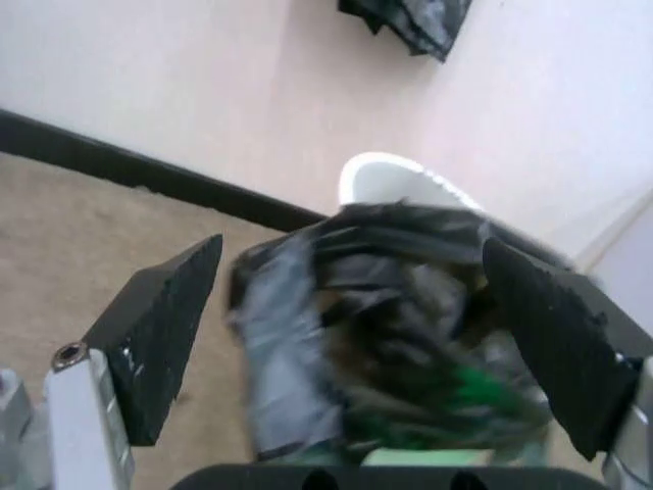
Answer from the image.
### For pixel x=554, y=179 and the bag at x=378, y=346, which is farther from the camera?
Pixel x=554, y=179

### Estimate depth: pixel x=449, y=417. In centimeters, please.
Approx. 24.6 centimeters

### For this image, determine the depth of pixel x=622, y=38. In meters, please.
Approx. 0.617 meters

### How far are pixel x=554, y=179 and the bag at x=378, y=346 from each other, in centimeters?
Approx. 73.4 centimeters

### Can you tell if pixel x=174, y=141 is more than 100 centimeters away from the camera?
No

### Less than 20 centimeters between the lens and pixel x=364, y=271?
No

